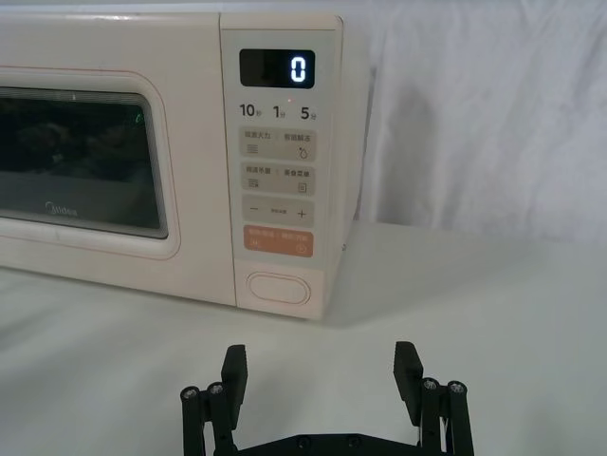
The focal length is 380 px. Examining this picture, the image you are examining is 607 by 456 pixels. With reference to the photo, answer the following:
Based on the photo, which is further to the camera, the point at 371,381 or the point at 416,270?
the point at 416,270

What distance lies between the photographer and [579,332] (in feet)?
1.14

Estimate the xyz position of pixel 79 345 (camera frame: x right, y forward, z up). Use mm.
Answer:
(-190, 314, -97)

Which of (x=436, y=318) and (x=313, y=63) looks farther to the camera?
(x=436, y=318)

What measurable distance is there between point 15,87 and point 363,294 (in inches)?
14.22

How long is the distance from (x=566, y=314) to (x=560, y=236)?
0.27 m

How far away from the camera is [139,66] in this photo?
0.888ft

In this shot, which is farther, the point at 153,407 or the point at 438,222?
the point at 438,222

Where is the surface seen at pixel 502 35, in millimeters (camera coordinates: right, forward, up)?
(272, 504, 265)

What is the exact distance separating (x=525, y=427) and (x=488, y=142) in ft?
1.38

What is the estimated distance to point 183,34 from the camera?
254mm

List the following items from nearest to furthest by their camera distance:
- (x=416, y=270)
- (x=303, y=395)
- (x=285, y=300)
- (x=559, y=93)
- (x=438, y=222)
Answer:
(x=303, y=395) → (x=285, y=300) → (x=416, y=270) → (x=559, y=93) → (x=438, y=222)

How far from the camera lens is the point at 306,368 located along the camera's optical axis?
0.30 meters

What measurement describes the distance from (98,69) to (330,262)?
237 mm

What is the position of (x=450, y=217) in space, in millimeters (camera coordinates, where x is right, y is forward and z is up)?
(243, 615, 22)

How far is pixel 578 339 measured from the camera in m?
0.34

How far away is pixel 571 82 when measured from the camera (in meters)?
0.50

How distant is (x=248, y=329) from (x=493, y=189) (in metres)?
0.45

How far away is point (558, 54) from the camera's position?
0.50m

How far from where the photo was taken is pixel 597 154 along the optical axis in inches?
20.84

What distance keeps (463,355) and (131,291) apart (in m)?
0.32

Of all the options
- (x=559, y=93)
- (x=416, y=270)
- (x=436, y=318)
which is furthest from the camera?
(x=559, y=93)

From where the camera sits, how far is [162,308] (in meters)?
0.36
